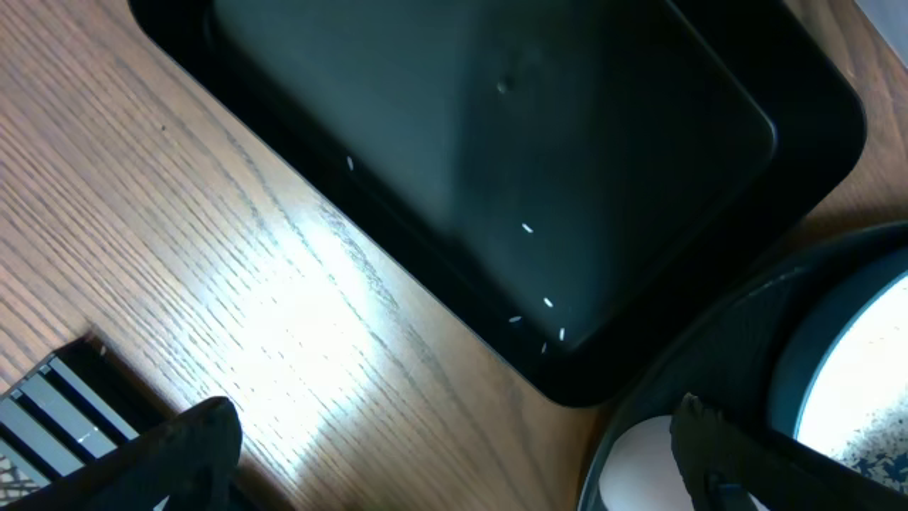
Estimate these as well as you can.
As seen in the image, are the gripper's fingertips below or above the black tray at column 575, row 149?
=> below
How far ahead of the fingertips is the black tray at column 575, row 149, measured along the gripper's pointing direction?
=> 16.0 cm
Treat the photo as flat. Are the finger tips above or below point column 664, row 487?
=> above
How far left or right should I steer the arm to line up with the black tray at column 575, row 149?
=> right by 5.9 cm
